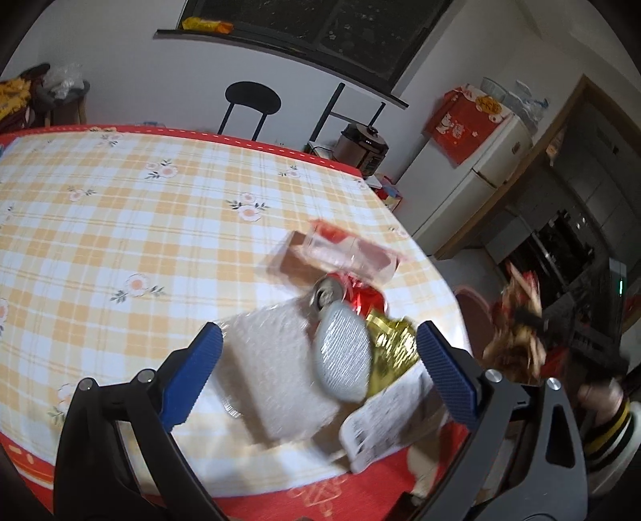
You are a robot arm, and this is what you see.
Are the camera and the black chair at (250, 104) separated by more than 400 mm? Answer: yes
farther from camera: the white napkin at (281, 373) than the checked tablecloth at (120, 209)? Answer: no
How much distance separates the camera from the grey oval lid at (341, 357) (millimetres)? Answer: 210 mm
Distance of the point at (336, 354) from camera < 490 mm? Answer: yes
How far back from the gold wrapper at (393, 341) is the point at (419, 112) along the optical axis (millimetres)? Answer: 1223 mm
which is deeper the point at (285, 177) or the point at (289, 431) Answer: the point at (285, 177)
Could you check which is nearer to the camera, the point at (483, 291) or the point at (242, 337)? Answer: the point at (242, 337)
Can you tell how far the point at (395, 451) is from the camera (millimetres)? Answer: 227 mm
